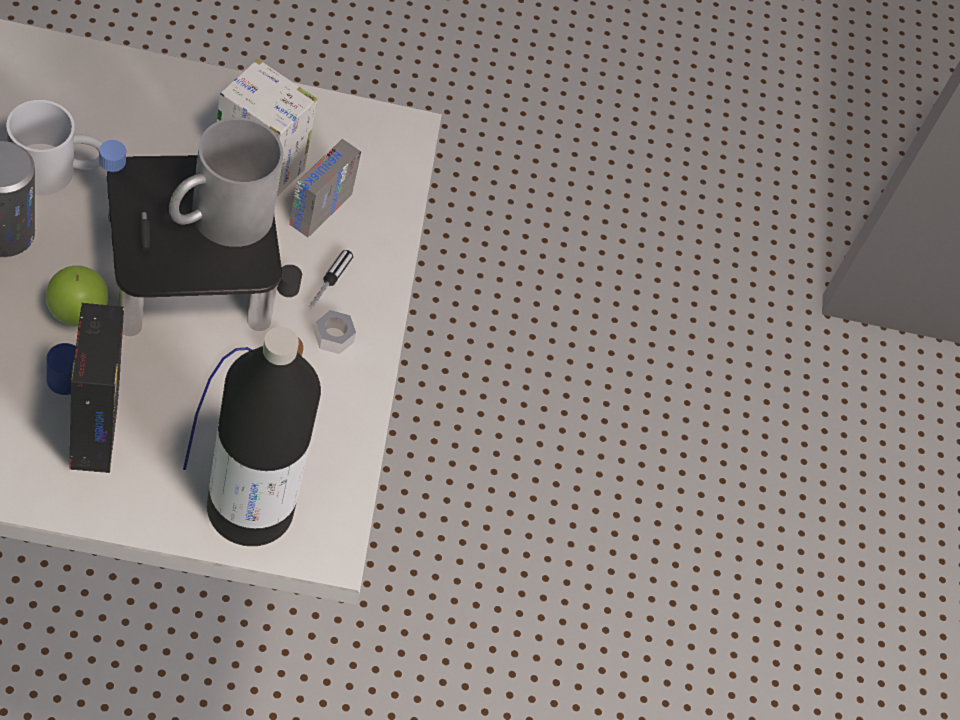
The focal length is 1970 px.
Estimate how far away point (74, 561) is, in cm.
294.9
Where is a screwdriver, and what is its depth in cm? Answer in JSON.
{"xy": [334, 273], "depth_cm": 213.6}
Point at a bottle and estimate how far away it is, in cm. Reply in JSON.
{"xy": [262, 441], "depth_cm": 178.5}
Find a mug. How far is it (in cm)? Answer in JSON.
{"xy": [49, 143], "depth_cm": 216.9}
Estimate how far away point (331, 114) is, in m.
2.273
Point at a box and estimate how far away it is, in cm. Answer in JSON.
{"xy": [324, 188], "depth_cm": 211.8}
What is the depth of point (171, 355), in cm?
206.1
